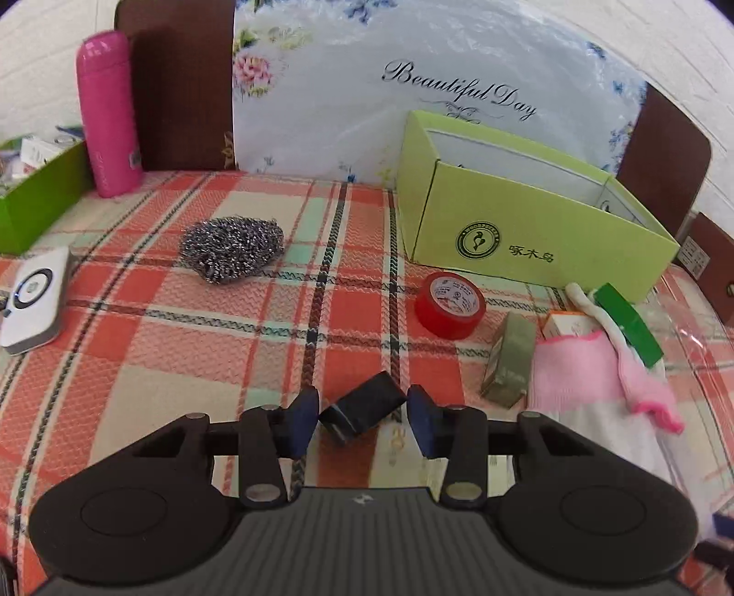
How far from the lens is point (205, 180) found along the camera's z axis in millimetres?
326

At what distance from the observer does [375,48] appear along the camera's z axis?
0.263m

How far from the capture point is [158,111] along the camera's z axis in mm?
296

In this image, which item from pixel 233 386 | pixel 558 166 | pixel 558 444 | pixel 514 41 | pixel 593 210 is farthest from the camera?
pixel 558 166

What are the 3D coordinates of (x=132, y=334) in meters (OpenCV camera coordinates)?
(-0.145, 0.015, 0.180)

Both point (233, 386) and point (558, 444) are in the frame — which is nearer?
point (558, 444)

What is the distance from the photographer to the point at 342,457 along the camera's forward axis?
0.158 m

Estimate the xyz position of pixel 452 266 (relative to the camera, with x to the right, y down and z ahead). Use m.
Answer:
(0.072, -0.035, 0.265)

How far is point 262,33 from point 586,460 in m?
0.389

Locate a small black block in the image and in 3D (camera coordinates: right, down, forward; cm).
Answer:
(362,408), at (0.0, 4.3, 14.6)

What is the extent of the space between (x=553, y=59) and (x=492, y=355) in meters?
0.330

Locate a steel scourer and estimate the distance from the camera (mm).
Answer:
[232,246], 196 mm

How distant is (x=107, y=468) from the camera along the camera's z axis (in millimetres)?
55

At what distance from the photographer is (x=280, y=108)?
30.7 centimetres

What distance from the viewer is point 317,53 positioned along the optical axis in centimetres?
26.5

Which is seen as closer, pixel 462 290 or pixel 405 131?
pixel 462 290

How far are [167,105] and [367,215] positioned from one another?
27.3 centimetres

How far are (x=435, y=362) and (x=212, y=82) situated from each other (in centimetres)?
35.2

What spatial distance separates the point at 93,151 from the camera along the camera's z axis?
25.8 centimetres
